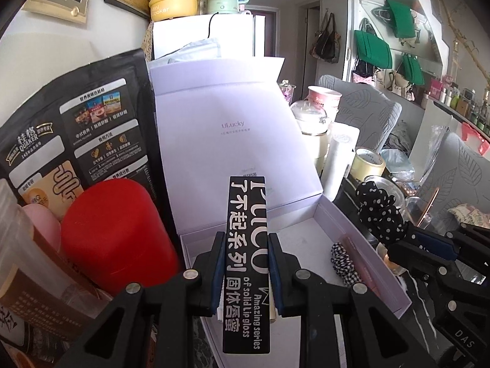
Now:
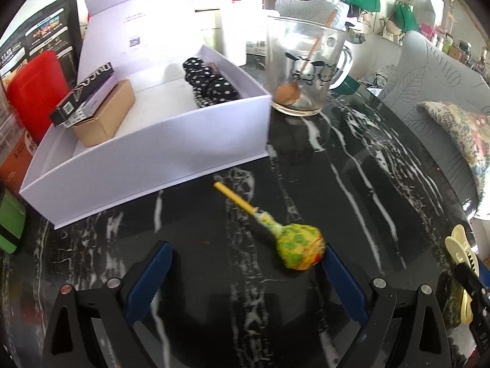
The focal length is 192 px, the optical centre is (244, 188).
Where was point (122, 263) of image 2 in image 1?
out of view
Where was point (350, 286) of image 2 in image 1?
on the gripper
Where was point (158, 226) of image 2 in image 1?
out of view
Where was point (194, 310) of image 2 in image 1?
out of view
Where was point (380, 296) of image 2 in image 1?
on the gripper
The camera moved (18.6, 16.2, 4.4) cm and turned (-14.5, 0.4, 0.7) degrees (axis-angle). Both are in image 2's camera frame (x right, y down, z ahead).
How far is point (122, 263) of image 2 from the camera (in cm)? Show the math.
Same point in image 1: out of view, so can't triangulate
Depth by eye ≈ 10.7 cm
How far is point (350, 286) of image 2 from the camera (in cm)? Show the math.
Same point in image 1: it moves with the camera, so can't triangulate
Depth by eye ≈ 7.0 cm
